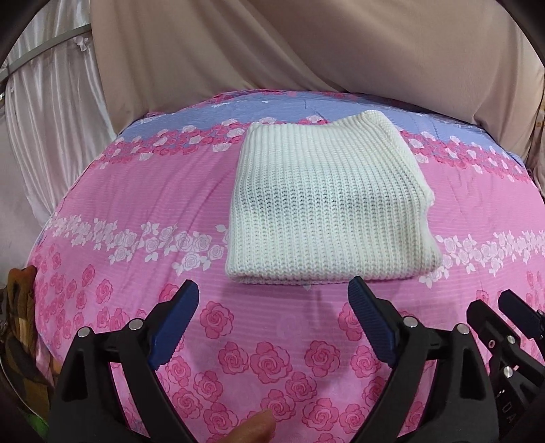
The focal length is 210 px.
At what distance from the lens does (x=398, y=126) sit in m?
0.398

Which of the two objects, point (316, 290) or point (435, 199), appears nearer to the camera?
point (316, 290)

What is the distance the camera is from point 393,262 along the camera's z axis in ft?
0.580

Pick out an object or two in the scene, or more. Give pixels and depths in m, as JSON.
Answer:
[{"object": "folded sweater", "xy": [327, 211], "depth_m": 0.207}]

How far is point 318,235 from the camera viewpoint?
0.200 metres

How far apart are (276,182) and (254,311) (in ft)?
0.435

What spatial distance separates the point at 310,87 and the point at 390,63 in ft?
0.896

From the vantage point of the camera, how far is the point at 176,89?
0.564 meters

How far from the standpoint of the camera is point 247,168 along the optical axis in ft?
0.781

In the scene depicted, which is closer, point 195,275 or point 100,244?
point 195,275

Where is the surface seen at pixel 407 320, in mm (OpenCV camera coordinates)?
(57, 41, 69)

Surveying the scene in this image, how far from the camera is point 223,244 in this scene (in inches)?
9.74

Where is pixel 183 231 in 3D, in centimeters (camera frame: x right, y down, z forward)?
(-11.9, 1.0, 26.3)

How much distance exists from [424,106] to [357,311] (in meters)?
0.692

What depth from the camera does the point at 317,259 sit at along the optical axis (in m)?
0.188

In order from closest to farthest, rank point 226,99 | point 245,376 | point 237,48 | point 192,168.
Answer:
point 245,376, point 192,168, point 237,48, point 226,99

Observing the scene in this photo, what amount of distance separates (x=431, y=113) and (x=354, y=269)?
636 mm

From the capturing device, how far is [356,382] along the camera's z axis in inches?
5.51
